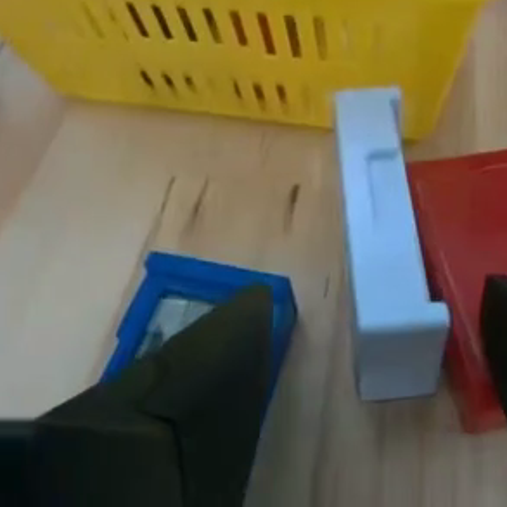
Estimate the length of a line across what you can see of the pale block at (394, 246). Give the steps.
Physical span ≈ 6.7 cm
Endpoints: (382, 89), (406, 397)
Apparent span = √((406 − 382)² + (397 − 89)²) = 309 px
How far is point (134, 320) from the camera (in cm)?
12.1
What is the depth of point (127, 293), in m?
0.141
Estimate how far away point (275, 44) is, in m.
0.140
